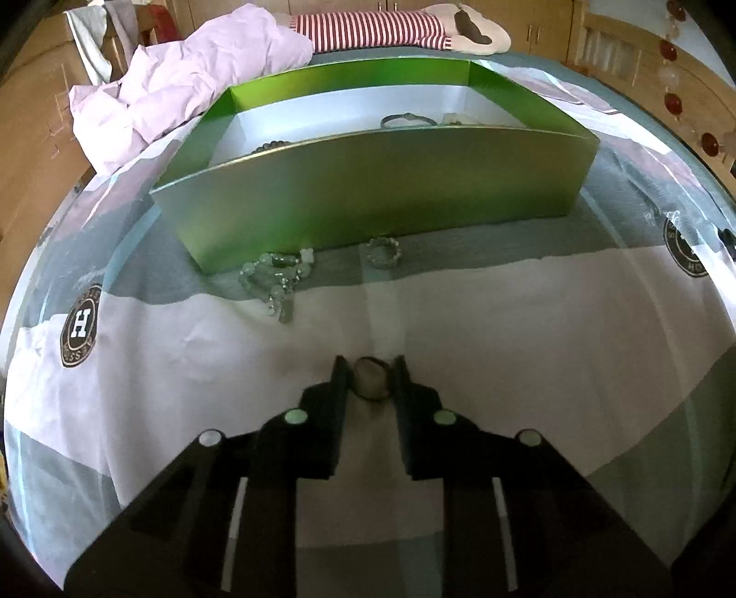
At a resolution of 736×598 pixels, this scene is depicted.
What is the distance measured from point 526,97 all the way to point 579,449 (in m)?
0.26

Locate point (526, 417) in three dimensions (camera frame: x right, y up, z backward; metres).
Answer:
(0.073, -0.058, -0.106)

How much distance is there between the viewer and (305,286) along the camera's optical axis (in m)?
0.15

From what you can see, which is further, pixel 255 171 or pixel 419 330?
pixel 419 330

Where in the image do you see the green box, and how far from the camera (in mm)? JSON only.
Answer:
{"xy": [368, 193], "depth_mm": 138}

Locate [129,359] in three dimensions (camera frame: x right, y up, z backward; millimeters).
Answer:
(-144, -40, -121)

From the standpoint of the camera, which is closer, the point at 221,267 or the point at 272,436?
the point at 272,436

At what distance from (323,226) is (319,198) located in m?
0.02

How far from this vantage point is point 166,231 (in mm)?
188

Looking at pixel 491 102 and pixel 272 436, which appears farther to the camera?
pixel 491 102

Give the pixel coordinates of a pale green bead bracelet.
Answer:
(272,281)

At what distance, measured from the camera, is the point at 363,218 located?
0.15 metres

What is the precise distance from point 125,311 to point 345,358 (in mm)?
155

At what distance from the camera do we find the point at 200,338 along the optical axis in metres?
0.14

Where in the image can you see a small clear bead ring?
[383,252]

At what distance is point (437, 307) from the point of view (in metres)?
0.14

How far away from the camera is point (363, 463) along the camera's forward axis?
10.2 cm

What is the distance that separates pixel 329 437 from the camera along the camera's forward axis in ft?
0.24

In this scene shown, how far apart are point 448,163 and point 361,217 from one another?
0.180 feet

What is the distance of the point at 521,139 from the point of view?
0.12m
